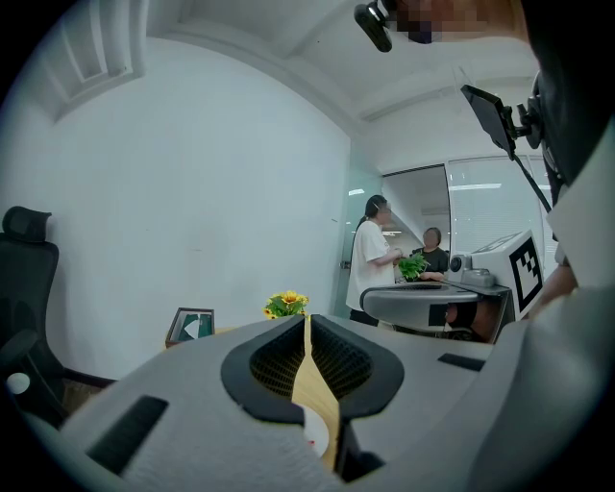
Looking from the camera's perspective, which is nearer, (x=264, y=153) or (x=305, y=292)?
(x=264, y=153)

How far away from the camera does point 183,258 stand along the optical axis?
62.0 centimetres

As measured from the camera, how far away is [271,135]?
88.6 centimetres

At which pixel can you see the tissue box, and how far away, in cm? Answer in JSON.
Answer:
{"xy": [191, 324], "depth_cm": 32.8}

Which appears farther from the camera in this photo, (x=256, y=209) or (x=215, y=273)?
(x=256, y=209)

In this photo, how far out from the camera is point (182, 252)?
616 millimetres

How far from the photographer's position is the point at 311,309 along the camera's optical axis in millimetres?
1216

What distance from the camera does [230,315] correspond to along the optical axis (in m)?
0.782

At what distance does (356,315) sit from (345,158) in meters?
1.557

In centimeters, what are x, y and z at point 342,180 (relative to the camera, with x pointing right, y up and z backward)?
(35.4, 65.9, -138.9)

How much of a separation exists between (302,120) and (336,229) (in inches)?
41.11

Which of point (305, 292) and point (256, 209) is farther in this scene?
point (305, 292)

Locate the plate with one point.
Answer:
[317,429]

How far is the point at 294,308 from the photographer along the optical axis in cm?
55.8

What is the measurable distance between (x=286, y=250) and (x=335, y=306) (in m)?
0.826

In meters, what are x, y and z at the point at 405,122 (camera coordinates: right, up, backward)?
(1.499, 1.889, -1.588)

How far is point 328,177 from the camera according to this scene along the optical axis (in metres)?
1.260

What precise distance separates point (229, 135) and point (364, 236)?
117.1 centimetres

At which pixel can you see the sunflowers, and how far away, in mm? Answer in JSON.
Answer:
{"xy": [286, 304], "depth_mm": 548}

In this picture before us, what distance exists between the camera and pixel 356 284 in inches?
43.07
